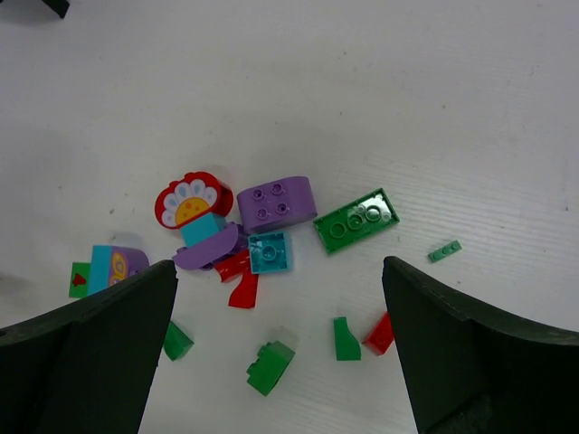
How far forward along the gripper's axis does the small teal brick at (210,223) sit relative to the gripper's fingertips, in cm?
10.7 centimeters.
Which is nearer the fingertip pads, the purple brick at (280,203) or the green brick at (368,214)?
The purple brick.
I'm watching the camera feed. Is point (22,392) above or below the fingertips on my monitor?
Below.
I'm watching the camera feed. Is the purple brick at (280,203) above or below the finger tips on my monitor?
Above.
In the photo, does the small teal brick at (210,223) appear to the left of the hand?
Yep.
